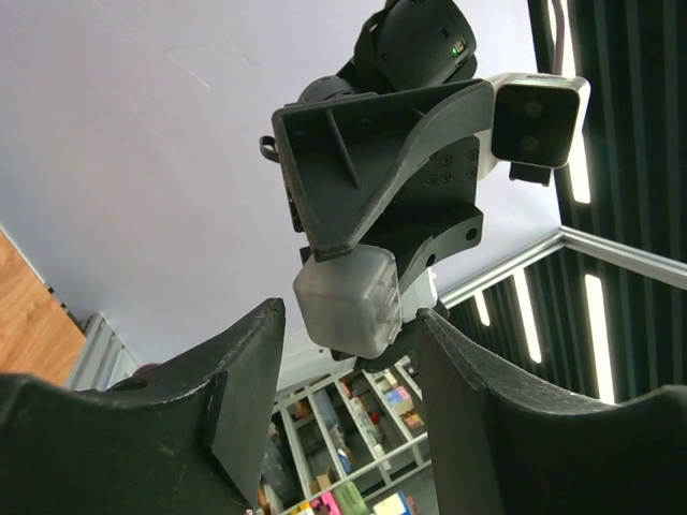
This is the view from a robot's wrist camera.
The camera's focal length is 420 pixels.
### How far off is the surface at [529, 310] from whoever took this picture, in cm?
355.8 centimetres

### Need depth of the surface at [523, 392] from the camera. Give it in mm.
74 millimetres

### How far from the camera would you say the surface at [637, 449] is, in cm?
3.6 centimetres

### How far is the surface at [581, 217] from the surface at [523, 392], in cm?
292.8 centimetres

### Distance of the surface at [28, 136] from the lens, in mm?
596 millimetres

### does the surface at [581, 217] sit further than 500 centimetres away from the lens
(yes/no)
no

